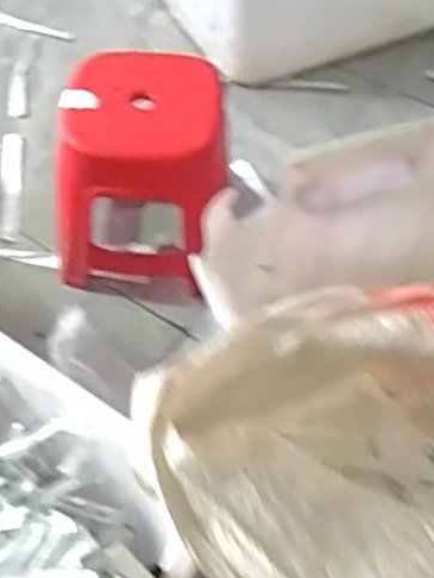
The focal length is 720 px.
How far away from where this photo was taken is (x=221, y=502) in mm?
378

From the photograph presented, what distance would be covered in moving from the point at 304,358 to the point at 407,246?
675 millimetres

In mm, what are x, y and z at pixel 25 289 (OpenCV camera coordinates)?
(-354, 0, 1303)

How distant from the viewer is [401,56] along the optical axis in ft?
5.338

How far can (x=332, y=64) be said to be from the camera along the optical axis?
5.332 feet

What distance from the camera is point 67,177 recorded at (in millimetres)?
1095

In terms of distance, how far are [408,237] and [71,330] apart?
582 mm

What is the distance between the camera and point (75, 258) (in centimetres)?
121.7

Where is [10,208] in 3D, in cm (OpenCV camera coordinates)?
(-41.2, -16.1, 139.1)

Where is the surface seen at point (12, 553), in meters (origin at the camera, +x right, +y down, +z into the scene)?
(-0.199, 0.254, 0.703)

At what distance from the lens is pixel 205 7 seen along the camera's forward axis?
60.67 inches

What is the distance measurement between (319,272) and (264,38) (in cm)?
64.0

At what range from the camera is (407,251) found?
3.659 ft

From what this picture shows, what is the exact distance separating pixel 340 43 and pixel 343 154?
777mm

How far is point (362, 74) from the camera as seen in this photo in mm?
1643

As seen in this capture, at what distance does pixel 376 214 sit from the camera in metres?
1.041

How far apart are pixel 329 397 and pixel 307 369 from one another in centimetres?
13.8
